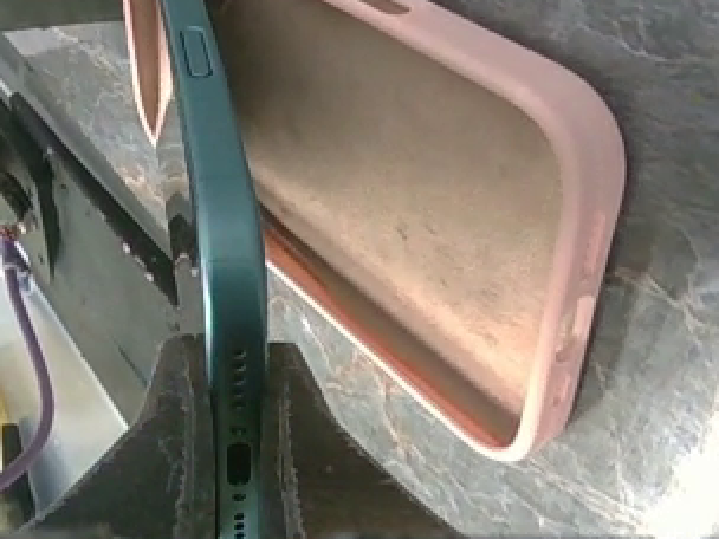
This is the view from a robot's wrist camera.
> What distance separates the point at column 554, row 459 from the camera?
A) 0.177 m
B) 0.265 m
A
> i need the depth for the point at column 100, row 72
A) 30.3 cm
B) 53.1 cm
A
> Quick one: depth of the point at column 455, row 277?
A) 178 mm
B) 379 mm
A
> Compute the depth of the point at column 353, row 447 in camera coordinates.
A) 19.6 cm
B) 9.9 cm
B
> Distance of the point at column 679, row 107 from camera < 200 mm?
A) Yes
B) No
A
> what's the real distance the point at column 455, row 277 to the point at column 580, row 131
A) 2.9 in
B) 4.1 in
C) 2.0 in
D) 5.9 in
C
